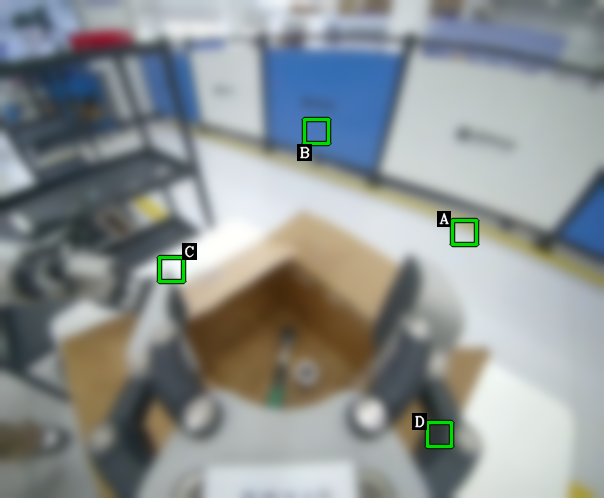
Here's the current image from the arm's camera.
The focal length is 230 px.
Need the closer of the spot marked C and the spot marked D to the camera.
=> spot marked D
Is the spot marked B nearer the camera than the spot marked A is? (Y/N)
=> N
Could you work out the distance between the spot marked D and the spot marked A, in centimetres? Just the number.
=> 215.8
